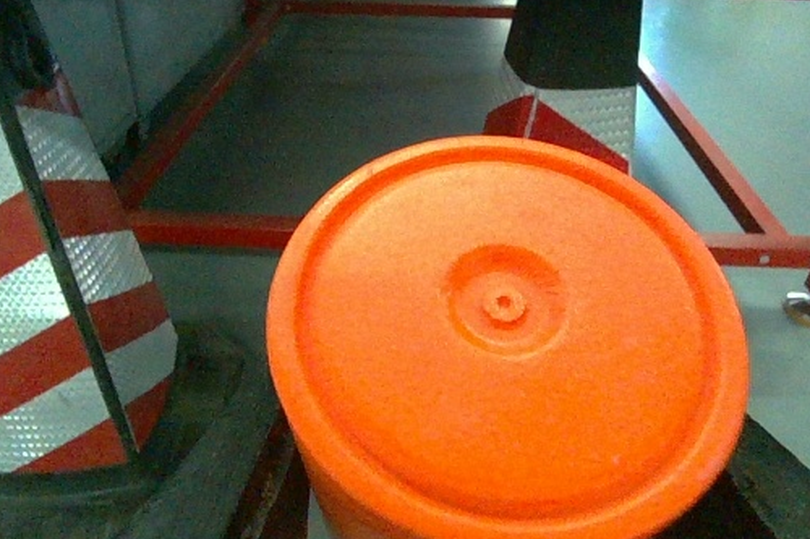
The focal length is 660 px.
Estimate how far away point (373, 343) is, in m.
0.07
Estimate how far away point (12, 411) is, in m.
0.65
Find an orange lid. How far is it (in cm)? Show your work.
Pixel: (506, 343)
Endpoints: (277, 271), (741, 425)
Apparent size = sqrt((741 - 277)^2 + (425 - 271)^2) = 489 px
Actual size ≈ 4.8 cm
Depth = focal length * actual size / apparent size = 660 * 4.8 / 489 = 6.5 cm
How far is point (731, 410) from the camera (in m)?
0.06
